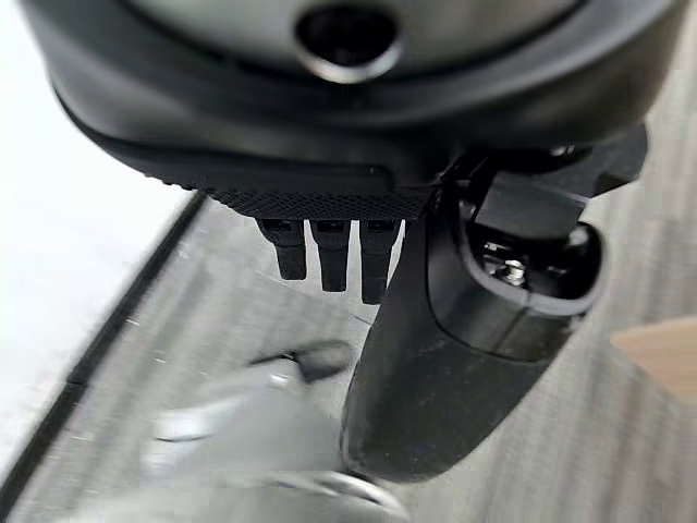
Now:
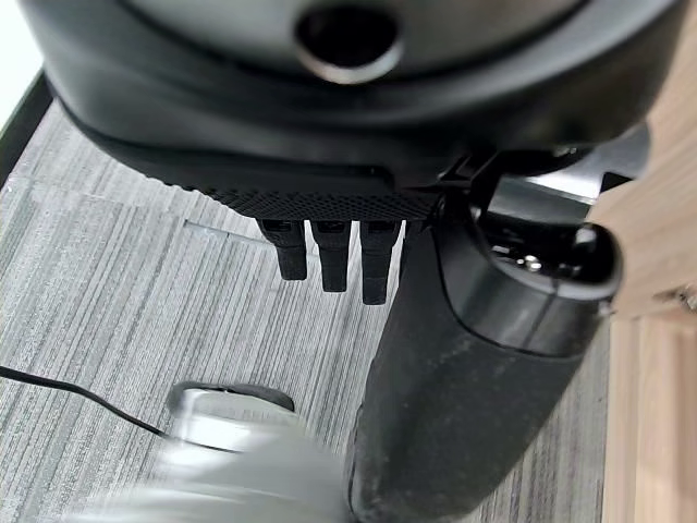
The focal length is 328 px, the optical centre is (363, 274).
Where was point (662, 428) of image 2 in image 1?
out of view
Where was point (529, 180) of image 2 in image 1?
moved
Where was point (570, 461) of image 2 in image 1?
out of view
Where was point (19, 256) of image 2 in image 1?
[192, 331]
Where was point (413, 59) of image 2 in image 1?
on the gripper
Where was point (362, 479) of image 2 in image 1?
on the gripper
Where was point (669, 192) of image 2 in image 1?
out of view
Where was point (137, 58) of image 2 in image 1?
on the gripper
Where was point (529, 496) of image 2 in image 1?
out of view
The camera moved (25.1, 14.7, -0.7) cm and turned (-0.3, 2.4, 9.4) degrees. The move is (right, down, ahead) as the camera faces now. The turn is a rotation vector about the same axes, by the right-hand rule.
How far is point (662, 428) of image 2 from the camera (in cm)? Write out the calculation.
Same point in image 1: out of view, so can't triangulate
Depth by eye ≈ 43.5 cm
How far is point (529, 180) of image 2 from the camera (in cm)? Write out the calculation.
Same point in image 1: it moved, so can't triangulate
Depth by eye ≈ 5.7 cm
